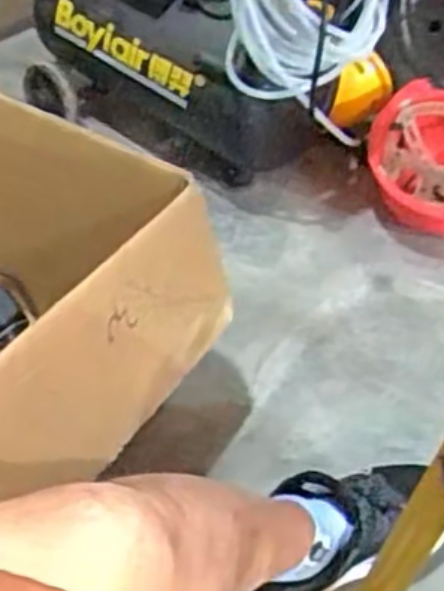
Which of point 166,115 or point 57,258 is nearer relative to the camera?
point 57,258

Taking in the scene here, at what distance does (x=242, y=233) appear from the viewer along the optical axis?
123.0cm

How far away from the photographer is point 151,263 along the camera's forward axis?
2.505 ft

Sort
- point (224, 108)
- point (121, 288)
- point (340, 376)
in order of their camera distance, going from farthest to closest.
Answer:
point (224, 108)
point (340, 376)
point (121, 288)

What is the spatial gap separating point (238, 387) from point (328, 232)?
343 millimetres

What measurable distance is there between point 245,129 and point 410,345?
378mm

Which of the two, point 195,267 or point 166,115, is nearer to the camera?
point 195,267

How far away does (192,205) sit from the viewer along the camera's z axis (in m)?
0.796

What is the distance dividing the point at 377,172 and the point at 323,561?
0.626 metres

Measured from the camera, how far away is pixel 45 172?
91.3 centimetres

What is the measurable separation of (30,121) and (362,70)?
0.614 meters

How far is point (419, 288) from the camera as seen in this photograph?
3.904ft

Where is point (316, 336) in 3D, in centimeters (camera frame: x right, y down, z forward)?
(11.7, 5.1, 111.1)

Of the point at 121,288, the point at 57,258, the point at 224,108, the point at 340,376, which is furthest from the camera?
the point at 224,108

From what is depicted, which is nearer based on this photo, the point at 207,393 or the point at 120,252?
the point at 120,252

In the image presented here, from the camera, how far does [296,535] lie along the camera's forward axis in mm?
728

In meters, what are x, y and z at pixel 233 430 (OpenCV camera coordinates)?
(0.013, 0.151, 0.997)

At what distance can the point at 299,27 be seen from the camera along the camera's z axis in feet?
3.453

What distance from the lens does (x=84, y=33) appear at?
1.258 meters

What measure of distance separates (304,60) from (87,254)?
38.5cm

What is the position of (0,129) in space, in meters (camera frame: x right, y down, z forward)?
(-0.238, -0.180, 0.925)

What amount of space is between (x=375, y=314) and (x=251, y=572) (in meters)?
0.580

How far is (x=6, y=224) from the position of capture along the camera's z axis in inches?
38.80
